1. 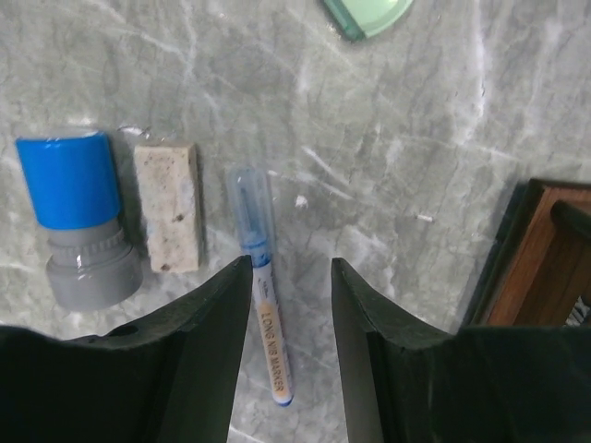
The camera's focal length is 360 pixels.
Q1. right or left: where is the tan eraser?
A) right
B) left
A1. B

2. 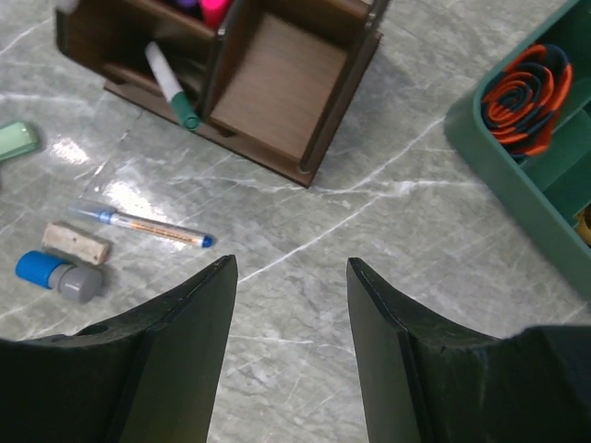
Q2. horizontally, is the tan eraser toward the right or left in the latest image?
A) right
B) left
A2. B

